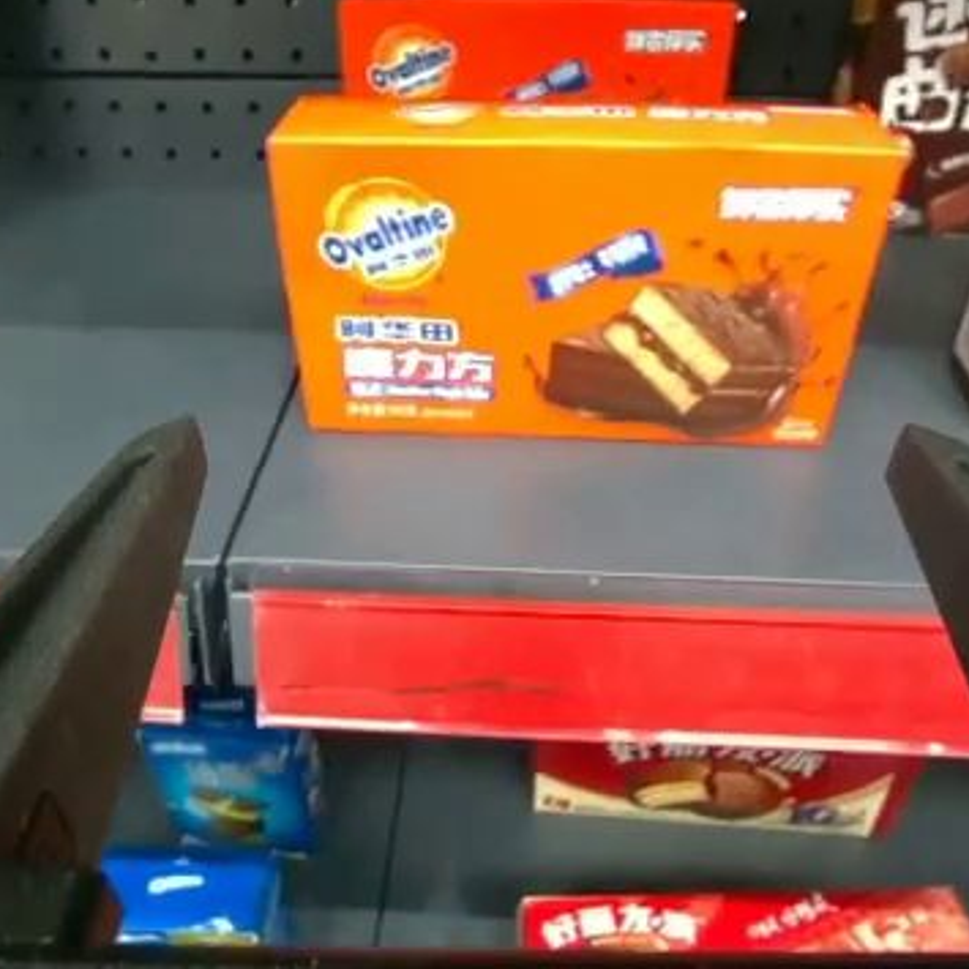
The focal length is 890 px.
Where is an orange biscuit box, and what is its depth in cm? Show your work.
Position in the image: (577, 271)
Edge pixels: (281, 258), (868, 278)
Span in the image = √((868 − 281)² + (278 − 258)²) = 587 px
True span ≈ 17.2 cm
Depth = focal length × true span ÷ span in the image = 890 × 17.2 ÷ 587 = 26.1 cm
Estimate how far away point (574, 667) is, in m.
0.250
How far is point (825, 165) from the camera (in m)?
0.237
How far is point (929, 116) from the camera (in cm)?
39.1
